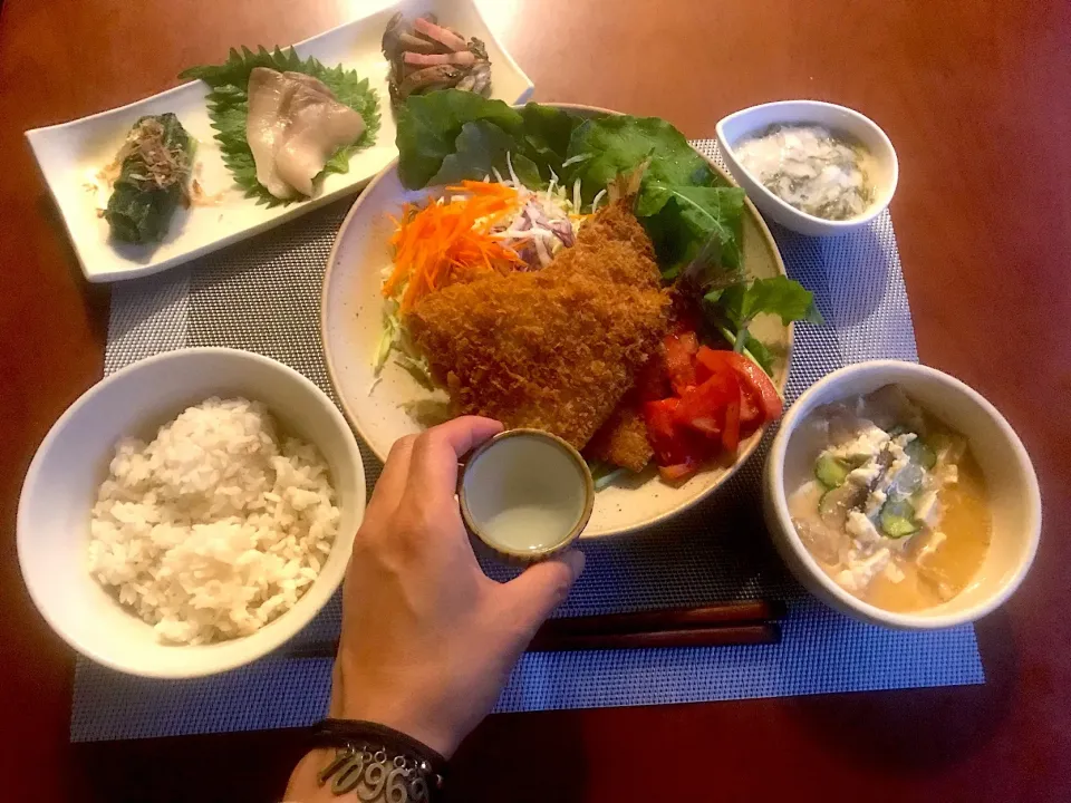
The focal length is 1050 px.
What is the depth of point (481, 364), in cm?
48.3
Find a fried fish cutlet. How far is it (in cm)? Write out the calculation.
Location: (551, 331)
Opposite edges: (446, 383), (658, 280)
Apparent size = sqrt((658 - 446)^2 + (383 - 280)^2) = 236 px
Actual size: about 10.9 cm
Depth = focal length * actual size / apparent size = 1050 * 10.9 / 236 = 48.5 cm
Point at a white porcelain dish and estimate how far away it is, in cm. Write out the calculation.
Location: (401, 389)
Opposite edges: (324, 302), (759, 439)
Apparent size = sqrt((759 - 324)^2 + (439 - 302)^2) = 456 px
Actual size: about 21.7 cm
Depth = focal length * actual size / apparent size = 1050 * 21.7 / 456 = 50.0 cm
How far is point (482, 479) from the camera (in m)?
0.43
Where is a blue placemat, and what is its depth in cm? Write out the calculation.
Location: (614, 568)
Opposite edges: (112, 367), (968, 628)
Apparent size = sqrt((968 - 112)^2 + (628 - 367)^2) = 895 px
Actual size: about 42.1 cm
Depth = focal length * actual size / apparent size = 1050 * 42.1 / 895 = 49.4 cm
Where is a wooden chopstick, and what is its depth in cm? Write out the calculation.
Location: (642, 631)
Opposite edges: (280, 654), (784, 613)
Apparent size = sqrt((784 - 280)^2 + (654 - 613)^2) = 506 px
Actual size: about 23.1 cm
Depth = focal length * actual size / apparent size = 1050 * 23.1 / 506 = 47.9 cm
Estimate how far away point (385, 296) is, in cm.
51.7
